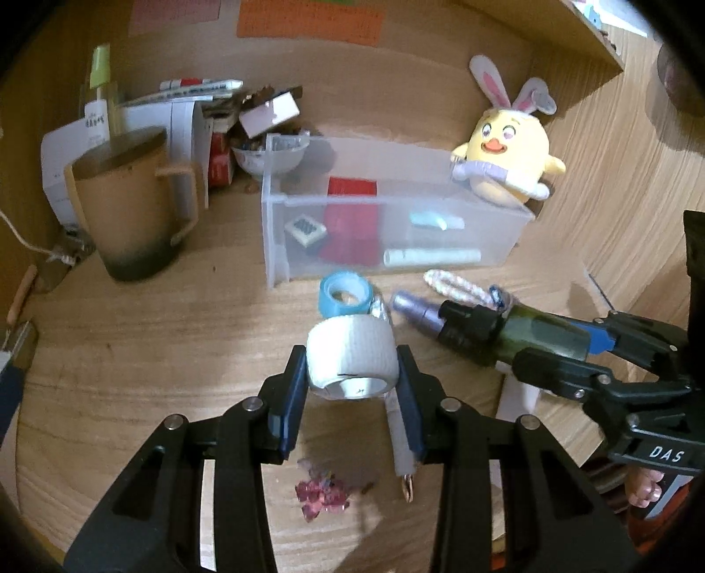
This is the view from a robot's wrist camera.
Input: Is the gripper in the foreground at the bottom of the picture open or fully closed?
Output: The gripper is partly open, with its jaws held apart around a white cylindrical object.
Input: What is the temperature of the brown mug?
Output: The temperature of the mug cannot be determined from the photograph.
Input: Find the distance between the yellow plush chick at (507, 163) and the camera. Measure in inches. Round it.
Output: ~13 in
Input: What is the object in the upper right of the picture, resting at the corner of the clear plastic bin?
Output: It is a yellow plush chick with rabbit ears.
